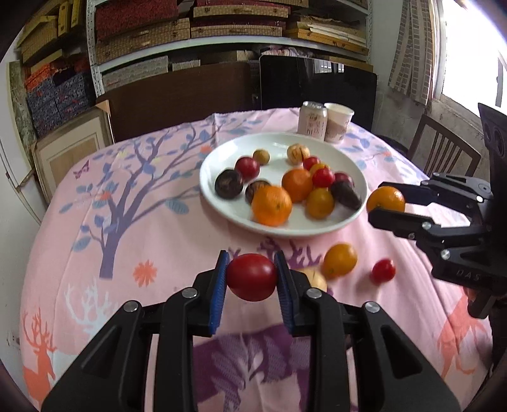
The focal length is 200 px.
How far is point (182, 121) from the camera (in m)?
0.963
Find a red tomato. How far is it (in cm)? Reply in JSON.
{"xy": [250, 273], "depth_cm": 9.9}
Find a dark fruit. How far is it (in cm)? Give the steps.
Location: (227, 183)
Endpoints: (228, 169), (228, 199)
Size in the image = 199 - 169 = 30 px
True size ≈ 4.2 cm
Distance from the camera = focal length · true size / size in the image = 200 · 4.2 / 30 = 28.0 cm
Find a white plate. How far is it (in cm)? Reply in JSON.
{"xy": [224, 156], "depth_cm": 32.7}
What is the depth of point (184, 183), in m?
0.313
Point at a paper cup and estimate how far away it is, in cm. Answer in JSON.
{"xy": [340, 115], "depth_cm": 35.9}
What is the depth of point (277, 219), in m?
0.215
